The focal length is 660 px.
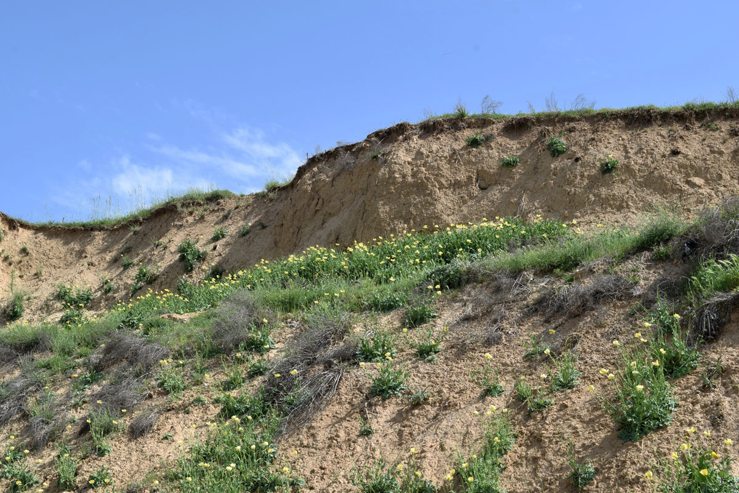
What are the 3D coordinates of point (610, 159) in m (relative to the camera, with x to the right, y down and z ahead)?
(4.98, -1.81, 13.71)

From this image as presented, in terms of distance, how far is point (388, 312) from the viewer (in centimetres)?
874

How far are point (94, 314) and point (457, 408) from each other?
493 inches

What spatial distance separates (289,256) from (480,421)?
7.88 metres

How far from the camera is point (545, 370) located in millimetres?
6473

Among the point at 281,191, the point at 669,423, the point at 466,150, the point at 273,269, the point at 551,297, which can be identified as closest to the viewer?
the point at 669,423

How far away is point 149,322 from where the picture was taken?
1049cm

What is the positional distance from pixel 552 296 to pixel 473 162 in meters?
8.25

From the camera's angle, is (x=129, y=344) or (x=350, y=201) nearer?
(x=129, y=344)

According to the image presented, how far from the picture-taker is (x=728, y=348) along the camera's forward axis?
5.69m

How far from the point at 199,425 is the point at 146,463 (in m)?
0.65

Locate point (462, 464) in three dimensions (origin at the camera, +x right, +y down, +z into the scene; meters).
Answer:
(0.77, 1.79, 5.46)

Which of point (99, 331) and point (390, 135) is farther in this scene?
point (390, 135)

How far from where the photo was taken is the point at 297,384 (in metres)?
7.37

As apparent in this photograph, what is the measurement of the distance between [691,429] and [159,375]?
6.25 metres

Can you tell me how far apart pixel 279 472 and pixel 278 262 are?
7.73 m

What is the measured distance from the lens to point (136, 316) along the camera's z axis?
1107cm

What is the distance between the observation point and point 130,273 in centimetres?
1888

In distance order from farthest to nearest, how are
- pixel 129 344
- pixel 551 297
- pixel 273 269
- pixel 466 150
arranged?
pixel 466 150
pixel 273 269
pixel 129 344
pixel 551 297

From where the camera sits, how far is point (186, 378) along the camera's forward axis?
845 cm

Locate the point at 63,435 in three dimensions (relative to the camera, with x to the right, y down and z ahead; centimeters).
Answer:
(-374, 231, 809)

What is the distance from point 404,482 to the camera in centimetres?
569

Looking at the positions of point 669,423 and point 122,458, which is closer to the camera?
point 669,423
